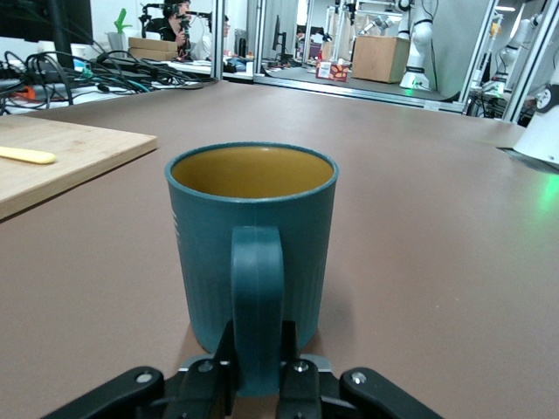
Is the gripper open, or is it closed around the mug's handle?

Closed around the handle

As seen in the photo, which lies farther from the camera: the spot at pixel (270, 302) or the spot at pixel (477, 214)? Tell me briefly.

The spot at pixel (477, 214) is more distant.

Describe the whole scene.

A teal mug with a yellow inside stands on a brown tabletop, with its handle between the black gripper's fingers. Part of a wooden board with a yellow handle-like object on it is at the left. Behind the table are a tangle of cables, a person, cardboard boxes and white robot arms among metal frames.

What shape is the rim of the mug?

Round

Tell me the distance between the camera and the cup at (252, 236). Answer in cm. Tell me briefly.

The camera is 12.0 centimeters from the cup at (252, 236).

